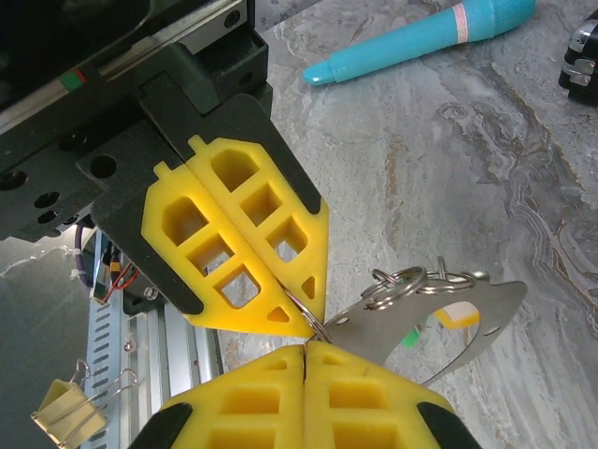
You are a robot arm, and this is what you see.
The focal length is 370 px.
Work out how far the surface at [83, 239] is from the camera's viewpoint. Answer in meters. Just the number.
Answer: 0.441
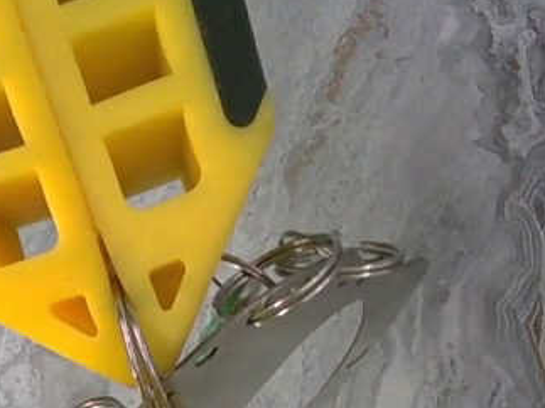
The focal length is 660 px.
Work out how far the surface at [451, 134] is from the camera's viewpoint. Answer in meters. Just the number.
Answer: 0.323
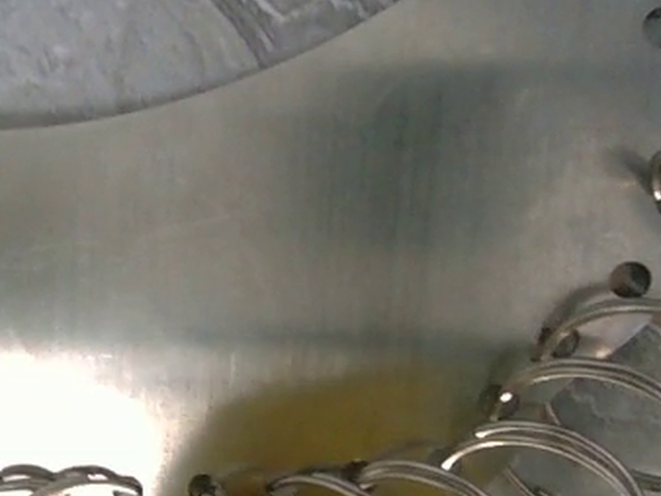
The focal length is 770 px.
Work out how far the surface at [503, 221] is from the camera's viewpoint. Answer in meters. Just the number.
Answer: 0.090
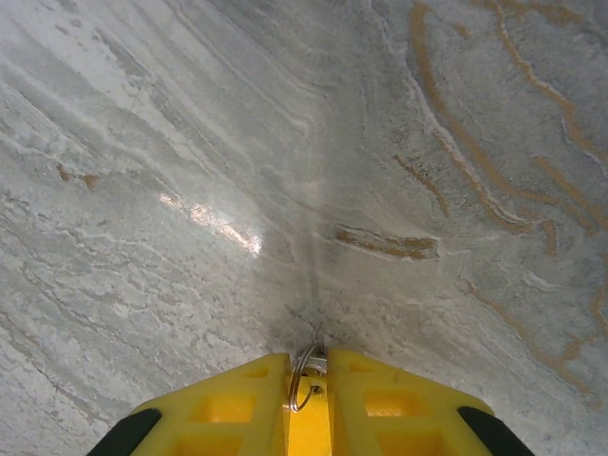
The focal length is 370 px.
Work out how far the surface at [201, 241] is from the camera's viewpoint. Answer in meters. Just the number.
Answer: 0.097
